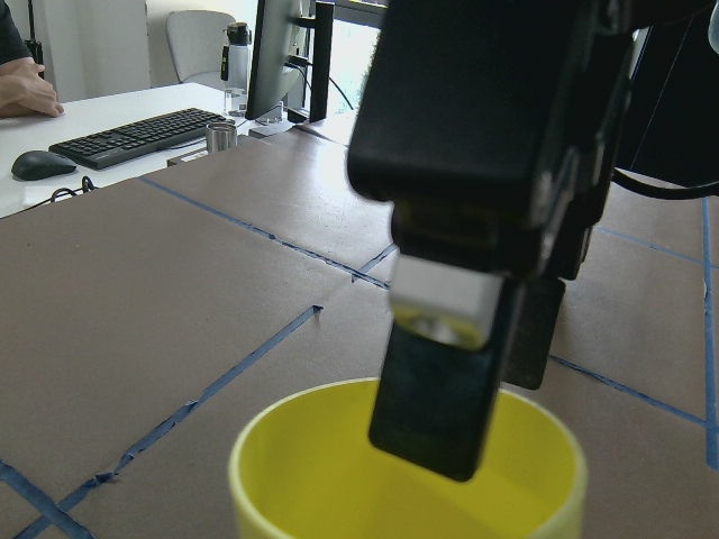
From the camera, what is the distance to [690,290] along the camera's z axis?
0.72 m

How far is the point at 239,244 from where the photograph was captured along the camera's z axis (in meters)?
0.67

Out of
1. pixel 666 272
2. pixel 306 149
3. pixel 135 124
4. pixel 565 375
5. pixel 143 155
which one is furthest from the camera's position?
pixel 135 124

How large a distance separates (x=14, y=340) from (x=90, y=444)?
0.15 m

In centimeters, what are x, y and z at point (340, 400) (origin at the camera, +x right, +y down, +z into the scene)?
(-0.5, 3.4, 13.8)

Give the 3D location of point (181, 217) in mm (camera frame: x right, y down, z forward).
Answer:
(-241, -75, 706)

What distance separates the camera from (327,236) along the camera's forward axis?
716 mm

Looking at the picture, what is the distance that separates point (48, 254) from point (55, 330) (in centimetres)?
14.7

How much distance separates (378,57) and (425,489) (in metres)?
0.10

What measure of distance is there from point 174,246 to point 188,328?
0.17m

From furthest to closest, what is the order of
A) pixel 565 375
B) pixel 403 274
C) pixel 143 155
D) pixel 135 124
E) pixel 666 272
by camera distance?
pixel 135 124 > pixel 143 155 > pixel 666 272 > pixel 565 375 > pixel 403 274

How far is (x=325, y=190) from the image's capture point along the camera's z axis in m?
0.85

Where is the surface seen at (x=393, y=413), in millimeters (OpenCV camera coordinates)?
(7, 28, 105)

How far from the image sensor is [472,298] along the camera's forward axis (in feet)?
0.38

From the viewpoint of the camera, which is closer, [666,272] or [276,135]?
[666,272]

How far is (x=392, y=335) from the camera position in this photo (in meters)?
0.14

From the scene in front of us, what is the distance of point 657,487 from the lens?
0.42 m

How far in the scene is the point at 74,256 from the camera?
595 millimetres

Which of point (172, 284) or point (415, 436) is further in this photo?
point (172, 284)

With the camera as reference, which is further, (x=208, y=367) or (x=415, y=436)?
(x=208, y=367)

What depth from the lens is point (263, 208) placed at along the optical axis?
0.76 m

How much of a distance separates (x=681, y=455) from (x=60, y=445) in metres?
0.51

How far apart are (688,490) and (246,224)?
56.9 centimetres
